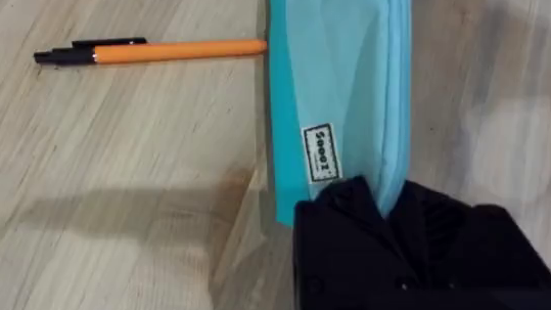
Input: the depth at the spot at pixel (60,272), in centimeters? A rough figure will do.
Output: 22cm
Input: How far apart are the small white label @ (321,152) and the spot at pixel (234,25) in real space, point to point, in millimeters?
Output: 124mm
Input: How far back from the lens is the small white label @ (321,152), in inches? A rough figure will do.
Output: 8in
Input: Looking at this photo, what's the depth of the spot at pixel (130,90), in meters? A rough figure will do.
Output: 0.24m
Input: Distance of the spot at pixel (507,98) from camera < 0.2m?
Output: no
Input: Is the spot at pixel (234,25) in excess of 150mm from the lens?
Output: yes
